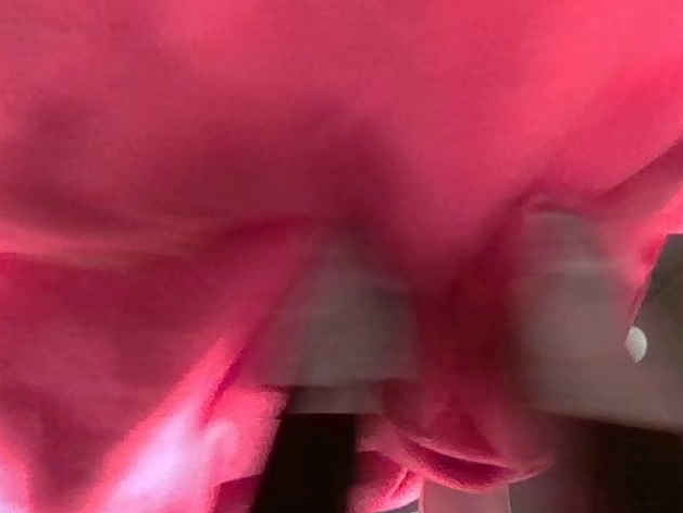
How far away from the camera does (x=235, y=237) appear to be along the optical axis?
0.417 feet

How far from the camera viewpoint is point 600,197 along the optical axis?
0.454 feet

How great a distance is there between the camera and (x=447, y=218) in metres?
0.13

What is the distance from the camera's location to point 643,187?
0.14 m

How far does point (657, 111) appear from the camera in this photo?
0.436 ft

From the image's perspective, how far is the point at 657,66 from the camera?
127 mm

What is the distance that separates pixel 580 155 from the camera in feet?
0.44
